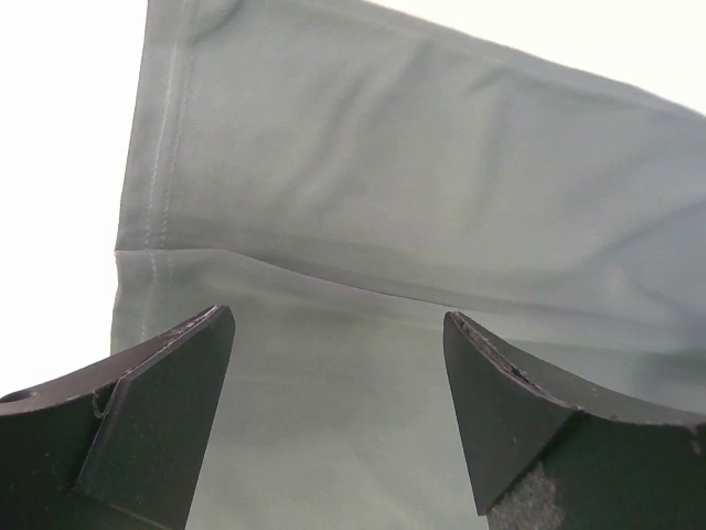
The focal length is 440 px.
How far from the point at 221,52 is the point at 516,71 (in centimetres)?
15.9

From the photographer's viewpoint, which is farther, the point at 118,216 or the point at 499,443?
the point at 118,216

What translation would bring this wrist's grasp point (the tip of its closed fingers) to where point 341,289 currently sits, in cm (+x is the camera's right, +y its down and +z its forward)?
(0.0, -0.7, 7.5)

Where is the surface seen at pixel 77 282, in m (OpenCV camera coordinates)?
(-0.120, 0.005, 0.188)

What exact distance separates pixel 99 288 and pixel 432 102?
7.34 inches

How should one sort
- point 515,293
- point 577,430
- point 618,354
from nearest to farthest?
1. point 577,430
2. point 515,293
3. point 618,354

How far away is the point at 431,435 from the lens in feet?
0.820

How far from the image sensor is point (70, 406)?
0.222 feet

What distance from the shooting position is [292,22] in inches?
8.01

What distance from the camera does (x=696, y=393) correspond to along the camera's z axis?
0.313 metres

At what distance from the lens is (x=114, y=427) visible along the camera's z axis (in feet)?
0.257

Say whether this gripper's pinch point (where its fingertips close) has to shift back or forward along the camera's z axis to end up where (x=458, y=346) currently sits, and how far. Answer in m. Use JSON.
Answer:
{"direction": "back", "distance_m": 0.020}

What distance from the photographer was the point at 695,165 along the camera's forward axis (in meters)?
0.289

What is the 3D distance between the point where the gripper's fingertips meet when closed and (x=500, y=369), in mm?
68

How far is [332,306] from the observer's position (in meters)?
0.224

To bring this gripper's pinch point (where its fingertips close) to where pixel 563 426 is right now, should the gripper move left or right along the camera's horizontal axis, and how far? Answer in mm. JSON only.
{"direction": "right", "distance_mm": 37}

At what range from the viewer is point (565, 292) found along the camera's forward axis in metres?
0.268

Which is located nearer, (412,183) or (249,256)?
(249,256)

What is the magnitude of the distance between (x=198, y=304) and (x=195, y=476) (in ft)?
0.322

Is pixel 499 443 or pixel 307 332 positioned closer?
pixel 499 443

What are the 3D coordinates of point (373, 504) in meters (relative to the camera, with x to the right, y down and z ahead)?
(0.013, 0.132, 0.243)

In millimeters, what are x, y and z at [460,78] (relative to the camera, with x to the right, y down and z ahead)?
(59, -103, 232)

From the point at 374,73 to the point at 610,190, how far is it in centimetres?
16.7

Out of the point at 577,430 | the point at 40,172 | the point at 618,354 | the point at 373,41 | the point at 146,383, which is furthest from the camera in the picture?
the point at 618,354

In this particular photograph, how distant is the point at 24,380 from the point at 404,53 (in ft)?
0.769

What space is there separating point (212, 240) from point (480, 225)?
5.69 inches

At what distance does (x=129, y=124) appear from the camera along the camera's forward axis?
18.8cm
